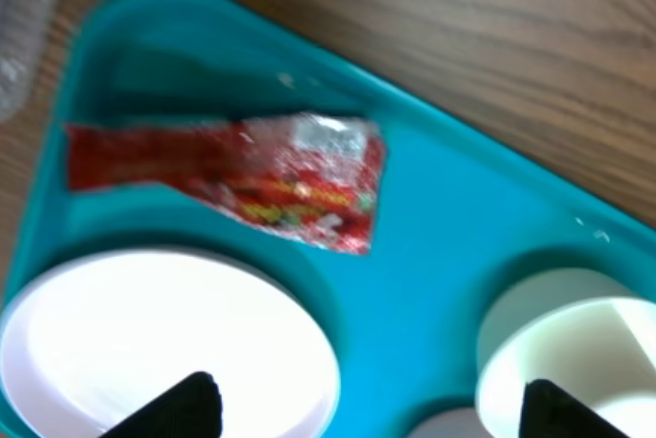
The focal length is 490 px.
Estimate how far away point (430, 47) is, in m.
0.225
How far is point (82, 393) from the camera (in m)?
0.300
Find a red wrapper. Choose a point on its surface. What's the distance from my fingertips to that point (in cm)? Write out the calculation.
Where the fingertips would meet: at (369, 398), depth ~ 9.5 cm
Red wrapper: at (285, 171), depth ~ 22.8 cm
Ahead = object depth - fingertip depth = 22.8 - 9.5 = 13.3 cm
Right of the fingertips ~ -4.0 cm
Down from the fingertips ~ -5.9 cm
Straight-line distance = sqrt(ahead**2 + right**2 + down**2) = sqrt(13.3**2 + (-4.0)**2 + (-5.9)**2) = 15.1 cm
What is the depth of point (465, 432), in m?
0.316
